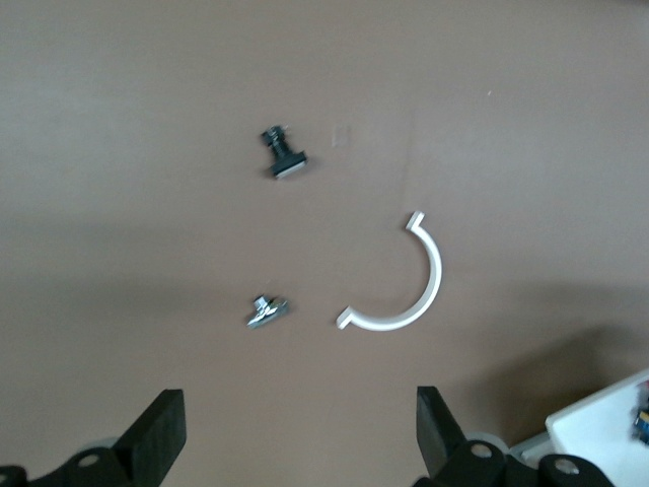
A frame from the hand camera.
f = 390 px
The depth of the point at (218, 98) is 50.8 cm.
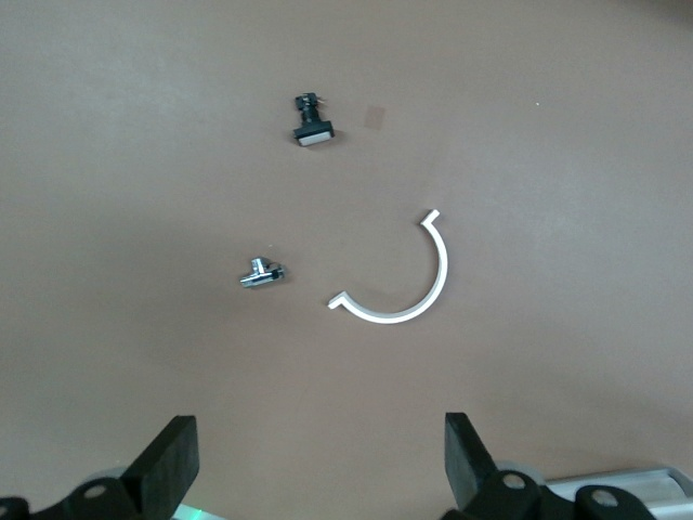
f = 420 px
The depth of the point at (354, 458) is 62.4 cm.
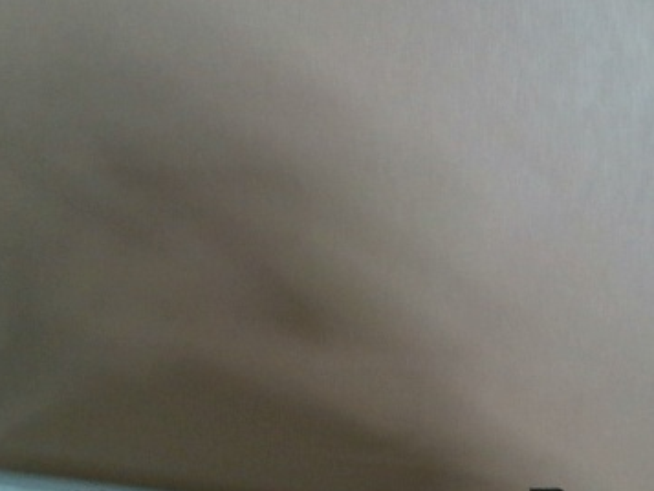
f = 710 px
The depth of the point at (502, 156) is 24.3 cm.
